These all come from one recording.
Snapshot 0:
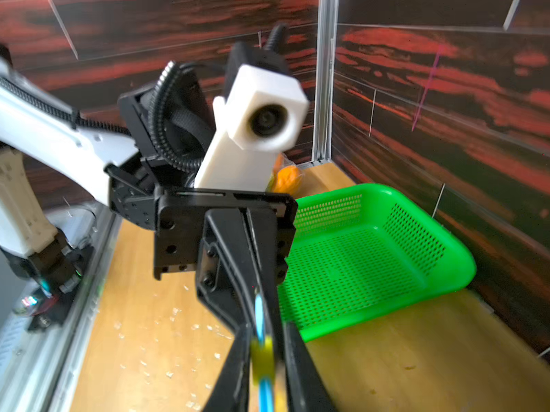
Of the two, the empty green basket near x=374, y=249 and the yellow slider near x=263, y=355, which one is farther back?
the empty green basket

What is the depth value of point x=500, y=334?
15.5 inches

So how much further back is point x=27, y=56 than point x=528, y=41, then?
8.4 inches

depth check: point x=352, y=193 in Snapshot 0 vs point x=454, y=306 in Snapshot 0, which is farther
point x=352, y=193 in Snapshot 0

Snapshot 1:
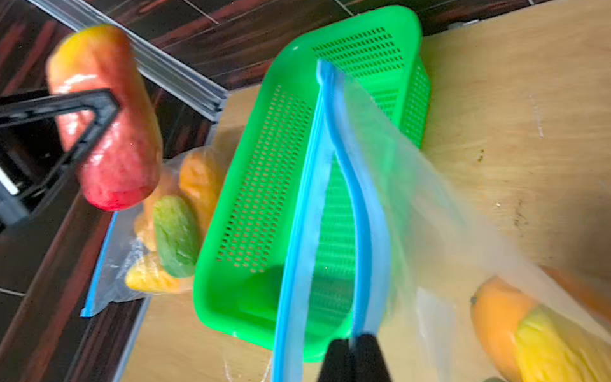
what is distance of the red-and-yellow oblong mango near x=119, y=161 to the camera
11.5 inches

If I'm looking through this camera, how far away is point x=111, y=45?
11.0 inches

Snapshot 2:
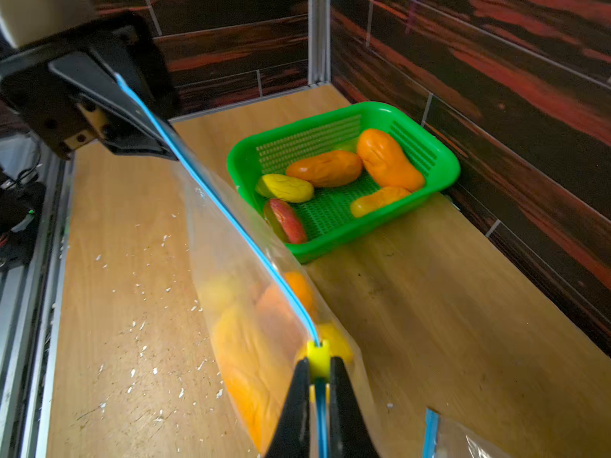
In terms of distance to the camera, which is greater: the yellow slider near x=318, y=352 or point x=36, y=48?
point x=36, y=48

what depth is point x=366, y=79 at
25.8 inches

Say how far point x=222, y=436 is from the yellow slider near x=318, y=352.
12.8 inches

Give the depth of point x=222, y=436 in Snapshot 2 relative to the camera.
12.4 inches

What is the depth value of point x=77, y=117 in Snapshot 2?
7.1 inches

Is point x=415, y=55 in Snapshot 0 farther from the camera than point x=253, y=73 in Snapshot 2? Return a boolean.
false

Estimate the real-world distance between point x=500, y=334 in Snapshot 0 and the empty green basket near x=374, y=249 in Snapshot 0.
8.7 inches

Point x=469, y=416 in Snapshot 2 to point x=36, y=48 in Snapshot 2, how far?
20.2 inches

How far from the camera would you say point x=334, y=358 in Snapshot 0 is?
14.9 inches

